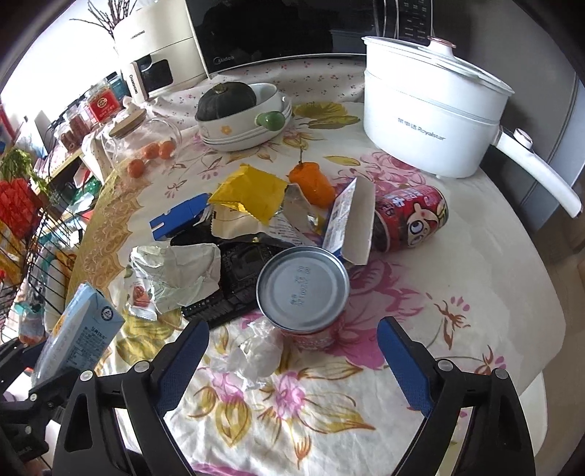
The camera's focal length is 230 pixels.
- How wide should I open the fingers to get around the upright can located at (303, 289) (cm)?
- I'd put it at 5.1 centimeters.
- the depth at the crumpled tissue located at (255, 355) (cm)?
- Roughly 14.7 centimeters.
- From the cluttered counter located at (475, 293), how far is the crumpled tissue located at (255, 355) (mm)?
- I get 226 millimeters.
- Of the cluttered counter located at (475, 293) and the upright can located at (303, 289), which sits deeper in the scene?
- Probably the cluttered counter.
